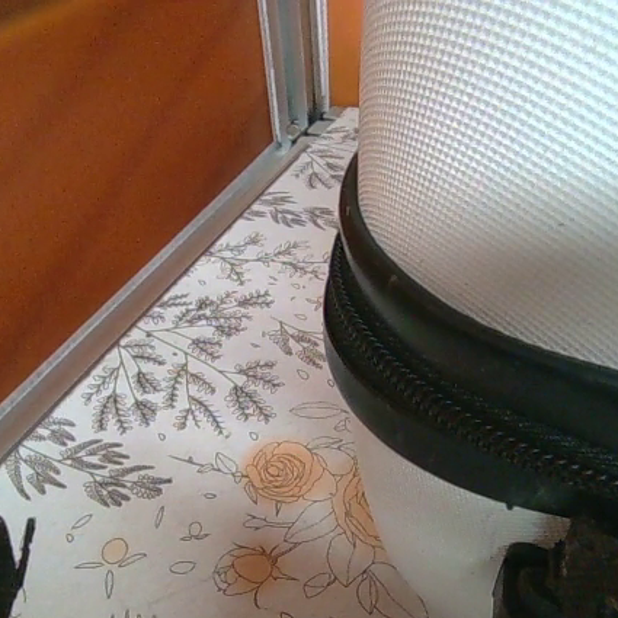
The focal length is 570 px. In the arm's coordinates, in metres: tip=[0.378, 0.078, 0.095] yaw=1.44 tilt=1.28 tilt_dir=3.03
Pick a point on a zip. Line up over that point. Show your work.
Zip: at (562, 458)
Spot straight below the gripper: below the image
Gap right in the image ≈ 0.039 m
Gap up in the image ≈ -0.001 m
Image right, in the arm's axes = (cos(yaw), sin(yaw)) = (cos(1.44), sin(1.44)) = (0.130, 0.991)
Image up, in the arm's axes = (-sin(yaw), cos(yaw)) = (-0.991, 0.130)
Move = gap right × image right + gap up × image up = 0.039 × (0.130, 0.991) + (-0.001) × (-0.991, 0.130) = (0.006, 0.039) m
Goal = tip + move = (0.378, 0.078) + (0.006, 0.039) = (0.384, 0.117) m
Distance to move = √(0.006² + 0.039²) = 0.039 m
Lined up before moving (within 0.02 m)? 0.039 ≥ 0.02, so no
